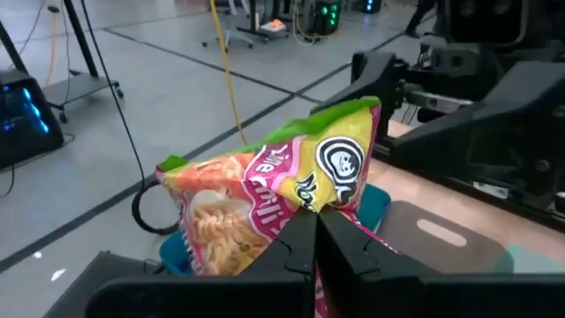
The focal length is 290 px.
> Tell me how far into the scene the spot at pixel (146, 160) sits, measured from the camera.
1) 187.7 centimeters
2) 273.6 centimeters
1
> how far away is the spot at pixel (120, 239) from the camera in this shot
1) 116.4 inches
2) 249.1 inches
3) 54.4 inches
3
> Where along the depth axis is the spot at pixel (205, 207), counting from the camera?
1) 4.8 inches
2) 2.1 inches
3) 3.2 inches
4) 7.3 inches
1
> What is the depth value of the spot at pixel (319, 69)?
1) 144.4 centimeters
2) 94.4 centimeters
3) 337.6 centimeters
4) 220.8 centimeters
3
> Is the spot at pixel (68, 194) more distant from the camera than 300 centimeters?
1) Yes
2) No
2
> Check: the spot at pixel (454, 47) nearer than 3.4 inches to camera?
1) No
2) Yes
1
